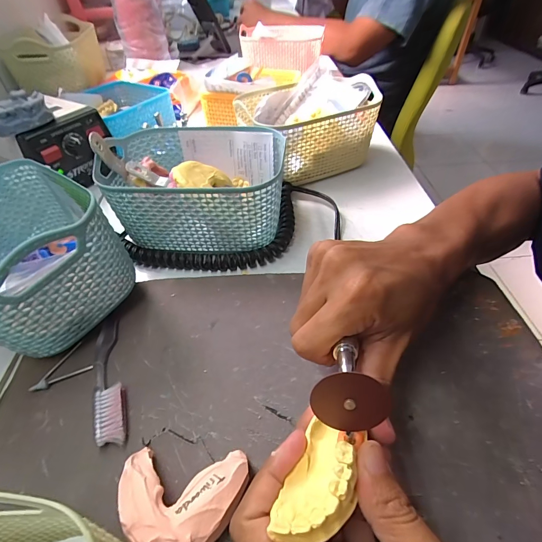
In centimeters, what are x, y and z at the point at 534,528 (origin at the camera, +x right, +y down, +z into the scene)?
(13.8, 13.4, 16.8)

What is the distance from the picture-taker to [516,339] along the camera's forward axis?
0.801 feet

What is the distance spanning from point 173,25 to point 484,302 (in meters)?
1.214

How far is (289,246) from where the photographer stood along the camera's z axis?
331mm

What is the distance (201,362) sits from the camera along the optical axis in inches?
9.58

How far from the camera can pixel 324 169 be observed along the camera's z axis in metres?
0.397

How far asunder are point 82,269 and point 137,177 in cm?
11.8

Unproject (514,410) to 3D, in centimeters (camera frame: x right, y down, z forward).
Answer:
(15.8, 9.1, 20.9)

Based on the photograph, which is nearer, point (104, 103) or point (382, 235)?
point (382, 235)

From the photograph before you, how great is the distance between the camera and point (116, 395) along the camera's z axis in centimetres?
21.9

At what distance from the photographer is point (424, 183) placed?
1620 millimetres

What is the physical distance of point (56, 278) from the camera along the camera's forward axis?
8.26 inches

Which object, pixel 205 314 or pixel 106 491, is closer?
pixel 106 491

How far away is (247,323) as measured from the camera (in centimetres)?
26.6

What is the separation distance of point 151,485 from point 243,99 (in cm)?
41.1

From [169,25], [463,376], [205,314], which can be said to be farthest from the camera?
[169,25]

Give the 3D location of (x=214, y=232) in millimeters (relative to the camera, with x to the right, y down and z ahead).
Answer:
(-52, -36, 295)

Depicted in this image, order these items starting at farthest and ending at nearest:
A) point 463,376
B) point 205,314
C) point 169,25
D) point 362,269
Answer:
point 169,25 → point 205,314 → point 463,376 → point 362,269

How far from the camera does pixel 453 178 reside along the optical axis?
5.832ft

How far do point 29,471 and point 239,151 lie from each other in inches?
12.34

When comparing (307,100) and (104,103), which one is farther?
(104,103)

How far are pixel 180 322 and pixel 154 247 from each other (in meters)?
0.091

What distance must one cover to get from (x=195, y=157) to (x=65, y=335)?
0.226 meters
